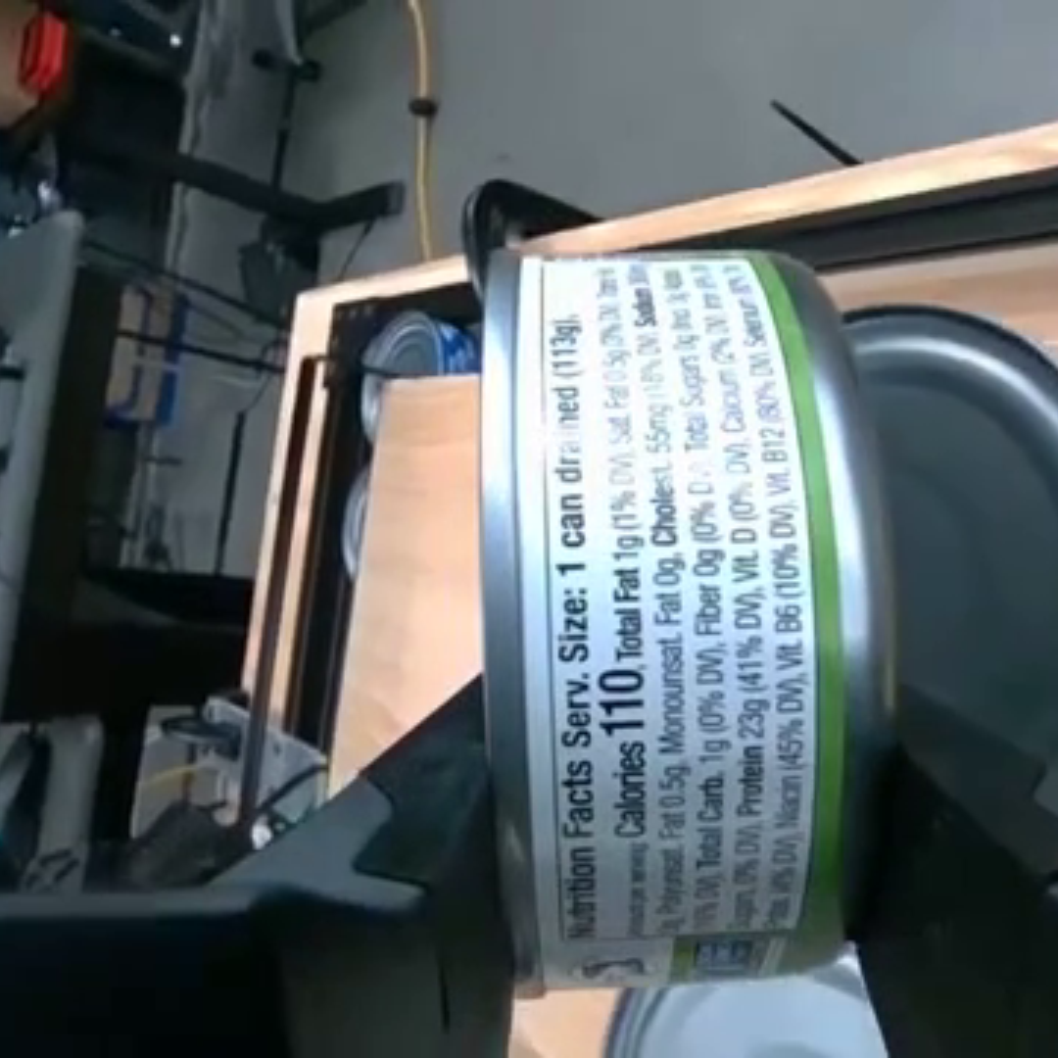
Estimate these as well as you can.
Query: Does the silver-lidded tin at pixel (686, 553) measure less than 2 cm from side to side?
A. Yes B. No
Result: B
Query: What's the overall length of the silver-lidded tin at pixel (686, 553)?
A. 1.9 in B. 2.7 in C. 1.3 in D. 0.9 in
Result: B
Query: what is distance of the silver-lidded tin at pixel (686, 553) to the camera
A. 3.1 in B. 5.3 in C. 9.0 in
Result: A
